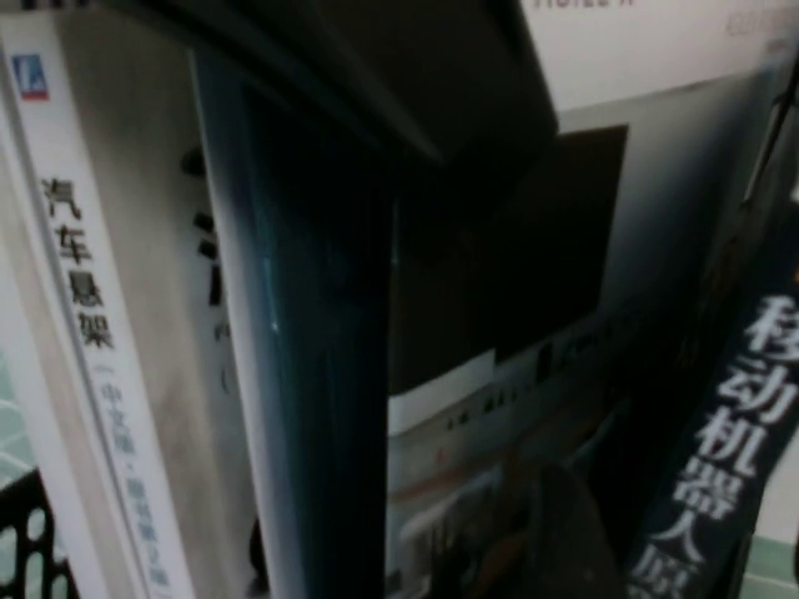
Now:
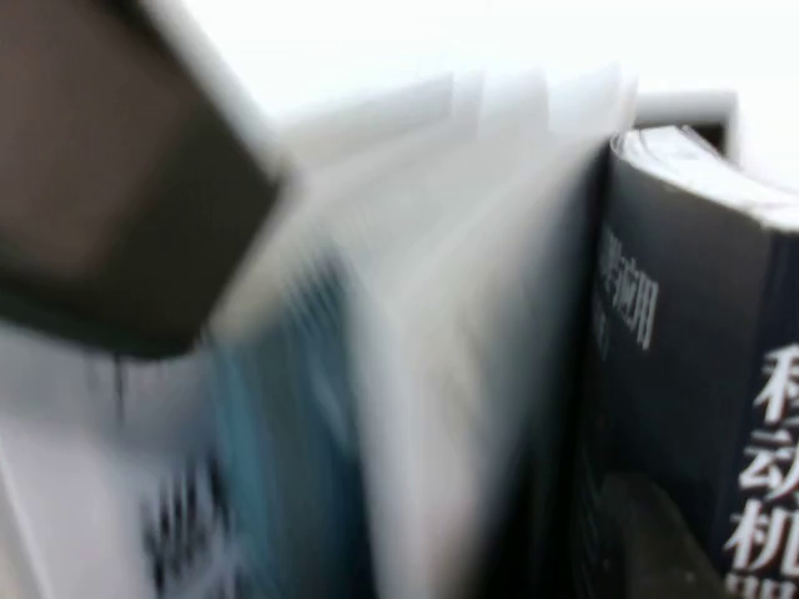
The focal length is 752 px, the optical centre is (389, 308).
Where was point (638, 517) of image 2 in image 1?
on the gripper
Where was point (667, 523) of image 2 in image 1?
on the gripper
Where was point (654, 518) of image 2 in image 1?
on the gripper
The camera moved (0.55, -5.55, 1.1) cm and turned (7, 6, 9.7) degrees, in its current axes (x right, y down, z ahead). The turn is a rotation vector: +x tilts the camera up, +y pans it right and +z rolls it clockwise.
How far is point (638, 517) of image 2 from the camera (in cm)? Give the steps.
In image 1: it moves with the camera, so can't triangulate
Depth ≈ 9.5 cm
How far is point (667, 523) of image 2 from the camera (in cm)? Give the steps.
In image 1: it moves with the camera, so can't triangulate
Depth ≈ 9.4 cm
